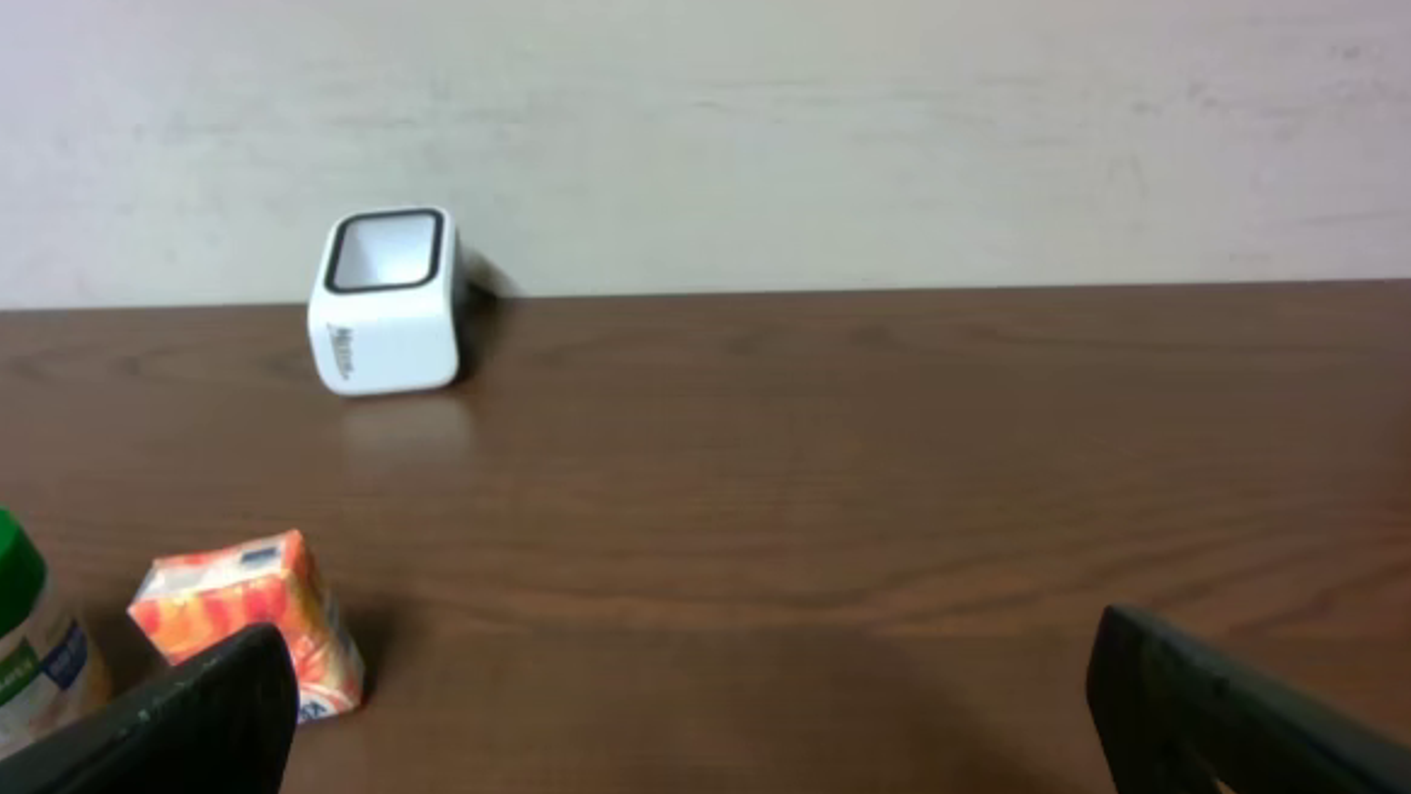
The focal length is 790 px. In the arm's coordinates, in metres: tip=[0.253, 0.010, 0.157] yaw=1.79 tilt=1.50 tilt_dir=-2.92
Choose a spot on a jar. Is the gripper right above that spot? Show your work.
Jar: pixel (6, 662)
Going straight down, the gripper lands: below the picture
Offset right in the picture ≈ -0.232 m
Offset up in the picture ≈ 0.118 m
Picture right, in the arm's axes = (cos(yaw), sin(yaw)) = (cos(1.79), sin(1.79)) = (-0.217, 0.976)
Picture up, in the arm's axes = (-sin(yaw), cos(yaw)) = (-0.976, -0.217)
Move = offset right · picture right + offset up · picture up = -0.232 · (-0.217, 0.976) + 0.118 · (-0.976, -0.217) = (-0.065, -0.252) m
New position = tip + move = (0.253, 0.010) + (-0.065, -0.252) = (0.188, -0.242) m
Distance to move = √((-0.065)² + (-0.252)²) = 0.260 m
Lined up (within 0.02 m)? 0.260 ≥ 0.02, so no
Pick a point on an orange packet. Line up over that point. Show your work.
Orange packet: pixel (221, 589)
Going straight down, the gripper lands: below the picture
Offset right in the picture ≈ -0.156 m
Offset up in the picture ≈ 0.127 m
Picture right, in the arm's axes = (cos(yaw), sin(yaw)) = (cos(1.79), sin(1.79)) = (-0.217, 0.976)
Picture up, in the arm's axes = (-sin(yaw), cos(yaw)) = (-0.976, -0.217)
Move = offset right · picture right + offset up · picture up = -0.156 · (-0.217, 0.976) + 0.127 · (-0.976, -0.217) = (-0.090, -0.180) m
New position = tip + move = (0.253, 0.010) + (-0.090, -0.180) = (0.163, -0.170) m
Distance to move = √((-0.090)² + (-0.180)²) = 0.201 m
Lined up before moving (within 0.02 m)? 0.201 ≥ 0.02, so no
